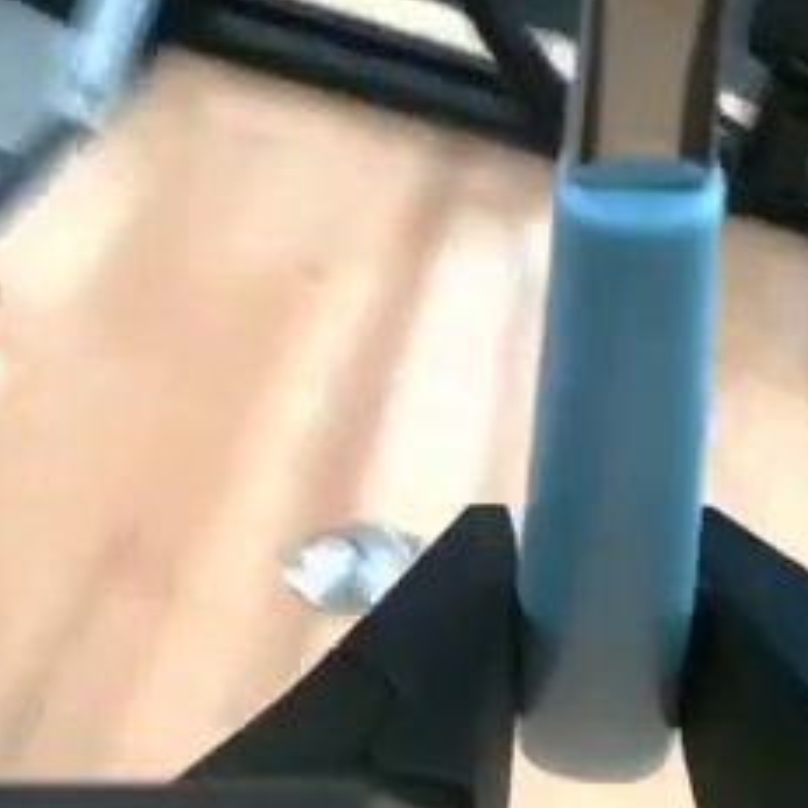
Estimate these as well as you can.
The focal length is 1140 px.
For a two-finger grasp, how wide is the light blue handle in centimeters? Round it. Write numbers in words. One centimetre.
